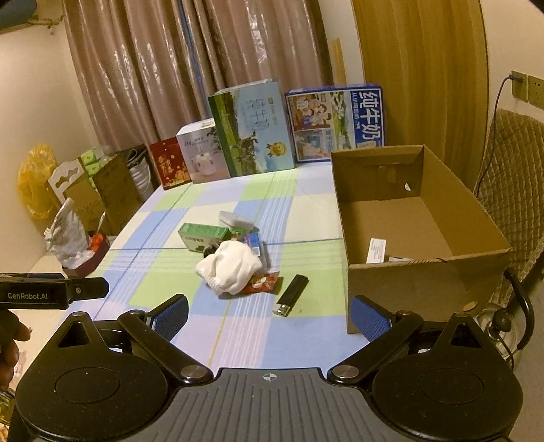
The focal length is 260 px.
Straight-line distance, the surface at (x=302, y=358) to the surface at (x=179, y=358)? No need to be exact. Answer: 0.29 m
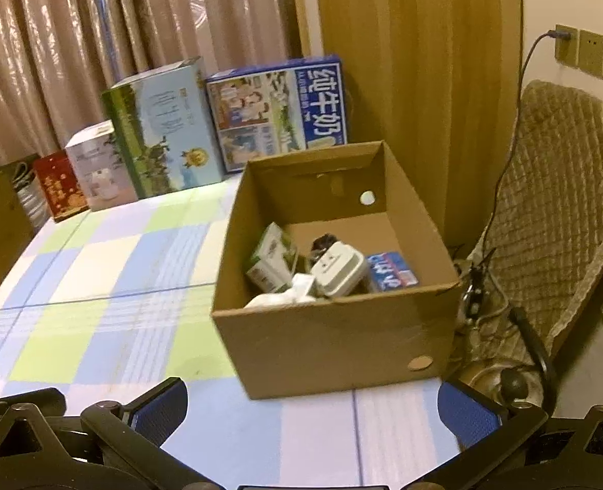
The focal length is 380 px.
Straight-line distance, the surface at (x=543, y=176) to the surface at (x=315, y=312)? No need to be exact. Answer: 0.68 m
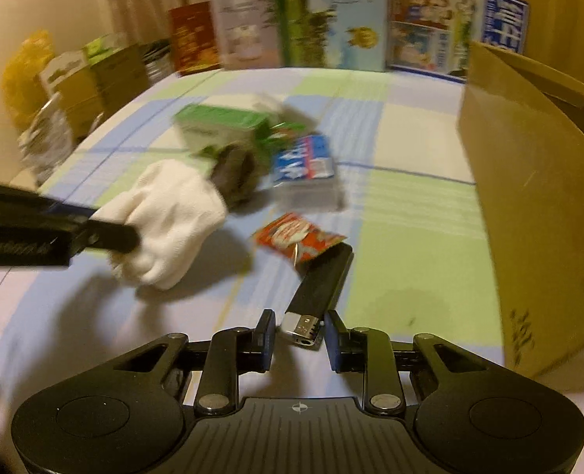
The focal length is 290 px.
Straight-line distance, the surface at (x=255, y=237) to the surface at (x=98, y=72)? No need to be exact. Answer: 1.15 m
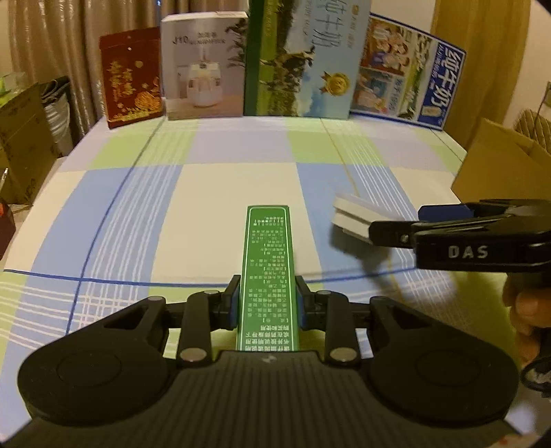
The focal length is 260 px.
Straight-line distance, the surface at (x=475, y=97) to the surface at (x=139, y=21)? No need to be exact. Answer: 1.42 m
